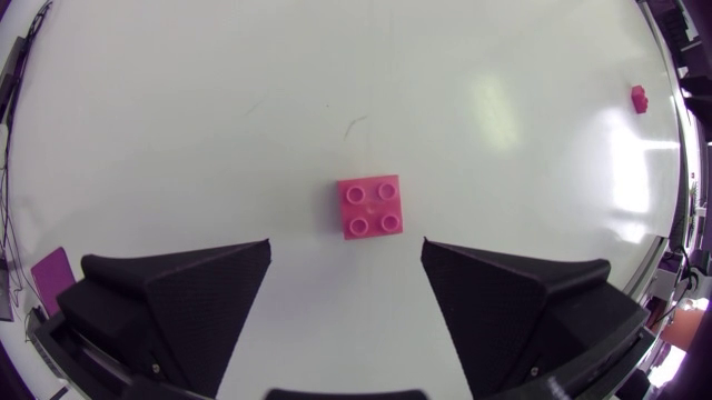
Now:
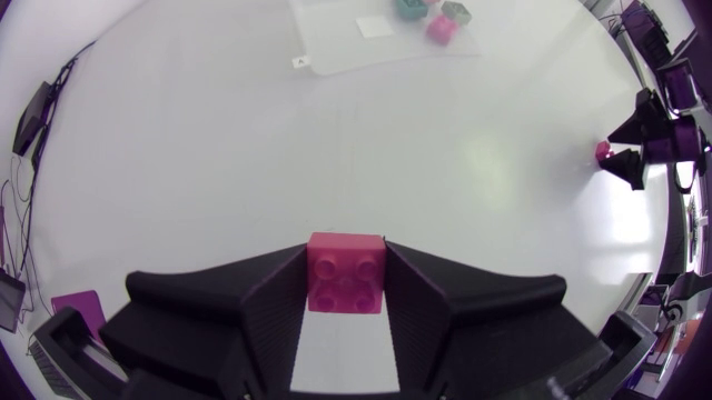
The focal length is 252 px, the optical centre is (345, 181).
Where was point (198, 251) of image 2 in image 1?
[169, 168]
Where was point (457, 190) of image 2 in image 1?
[518, 88]
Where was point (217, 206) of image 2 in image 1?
[196, 99]
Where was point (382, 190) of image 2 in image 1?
[432, 72]
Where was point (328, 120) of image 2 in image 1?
out of view
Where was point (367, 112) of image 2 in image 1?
out of view
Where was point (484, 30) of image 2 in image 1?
out of view
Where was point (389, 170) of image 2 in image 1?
[440, 49]
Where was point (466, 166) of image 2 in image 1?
[525, 63]
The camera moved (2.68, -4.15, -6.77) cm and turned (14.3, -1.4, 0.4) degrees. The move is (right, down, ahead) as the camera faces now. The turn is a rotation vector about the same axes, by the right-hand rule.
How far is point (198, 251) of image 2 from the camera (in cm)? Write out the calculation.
Same point in image 1: (169, 168)
Lens distortion: too large to triangulate
Estimated depth ≈ 21.2 cm
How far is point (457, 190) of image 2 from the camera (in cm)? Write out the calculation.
Same point in image 1: (518, 88)
Lens distortion: too large to triangulate
Estimated depth ≈ 22.7 cm
